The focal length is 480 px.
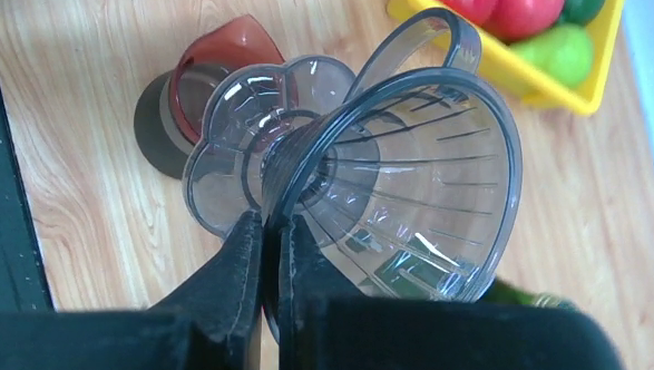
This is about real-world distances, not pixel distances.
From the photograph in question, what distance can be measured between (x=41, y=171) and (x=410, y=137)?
0.922 ft

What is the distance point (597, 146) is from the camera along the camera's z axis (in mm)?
609

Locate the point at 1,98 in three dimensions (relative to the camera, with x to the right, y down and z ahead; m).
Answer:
(-0.236, -0.062, 0.317)

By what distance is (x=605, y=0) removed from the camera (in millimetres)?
529

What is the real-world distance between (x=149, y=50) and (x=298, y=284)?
1.090 ft

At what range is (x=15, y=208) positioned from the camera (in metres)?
0.315

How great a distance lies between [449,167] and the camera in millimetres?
179

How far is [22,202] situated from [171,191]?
0.107m

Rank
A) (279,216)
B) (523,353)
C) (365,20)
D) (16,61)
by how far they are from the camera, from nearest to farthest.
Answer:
(523,353)
(279,216)
(16,61)
(365,20)

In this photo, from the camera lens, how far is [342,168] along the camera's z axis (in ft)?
0.579

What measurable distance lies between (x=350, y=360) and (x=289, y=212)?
0.296 ft

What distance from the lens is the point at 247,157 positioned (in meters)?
0.176

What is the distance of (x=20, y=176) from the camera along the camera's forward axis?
32.2 cm

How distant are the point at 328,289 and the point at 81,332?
60 mm

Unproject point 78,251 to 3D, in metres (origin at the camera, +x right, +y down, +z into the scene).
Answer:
(-0.184, 0.049, 0.336)

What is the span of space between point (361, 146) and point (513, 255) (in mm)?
414

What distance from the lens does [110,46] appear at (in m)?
0.351

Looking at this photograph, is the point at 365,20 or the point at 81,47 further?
the point at 365,20

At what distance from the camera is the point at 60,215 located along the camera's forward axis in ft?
1.085

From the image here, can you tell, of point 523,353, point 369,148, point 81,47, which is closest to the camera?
point 523,353

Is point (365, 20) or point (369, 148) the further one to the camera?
point (365, 20)

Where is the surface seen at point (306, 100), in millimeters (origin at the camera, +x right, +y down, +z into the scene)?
(-8, -32, 182)
